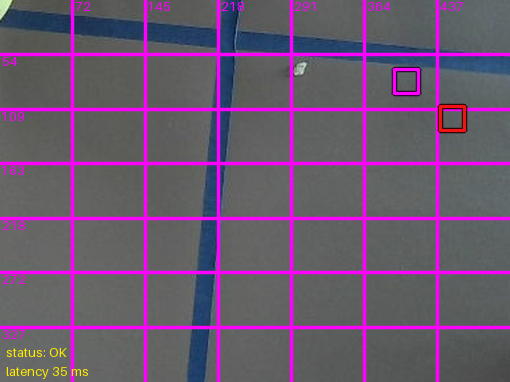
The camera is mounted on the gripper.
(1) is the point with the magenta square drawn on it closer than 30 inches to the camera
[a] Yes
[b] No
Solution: a
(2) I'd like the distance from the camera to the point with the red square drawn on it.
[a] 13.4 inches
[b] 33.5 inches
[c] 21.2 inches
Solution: a
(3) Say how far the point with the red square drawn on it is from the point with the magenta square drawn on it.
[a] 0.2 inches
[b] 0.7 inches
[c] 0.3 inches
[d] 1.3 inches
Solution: d
